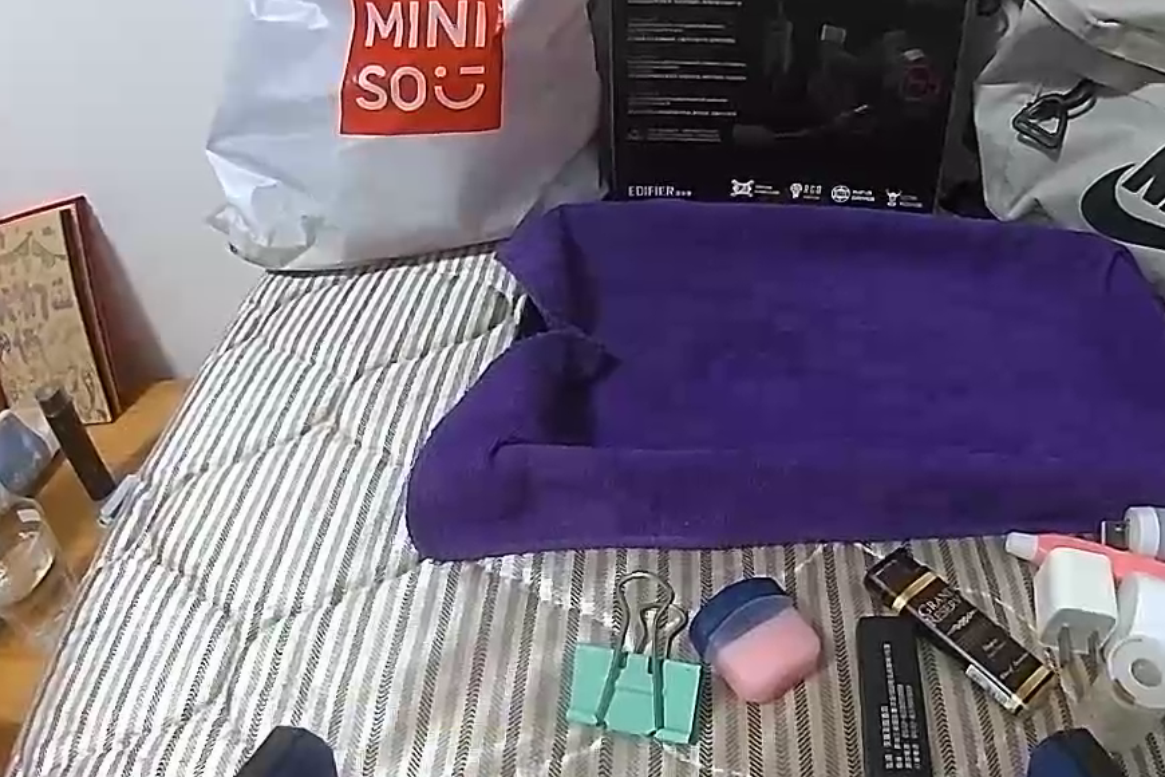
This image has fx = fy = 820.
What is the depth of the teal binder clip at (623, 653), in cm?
26.3
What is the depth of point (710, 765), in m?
0.251
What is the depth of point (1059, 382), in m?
0.381
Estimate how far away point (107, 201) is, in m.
0.560
